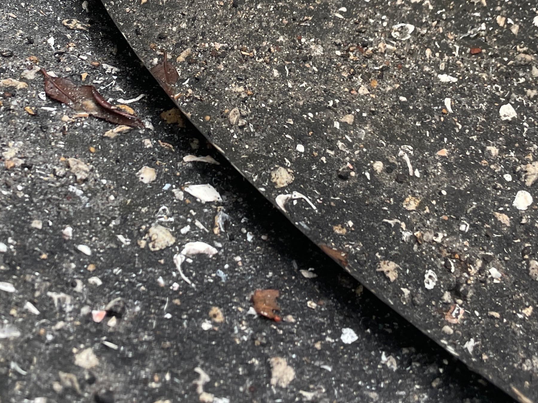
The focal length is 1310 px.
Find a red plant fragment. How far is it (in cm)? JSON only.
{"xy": [87, 101], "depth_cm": 50.9}
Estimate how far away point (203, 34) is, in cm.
51.1
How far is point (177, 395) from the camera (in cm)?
42.9
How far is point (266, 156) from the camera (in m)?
0.484
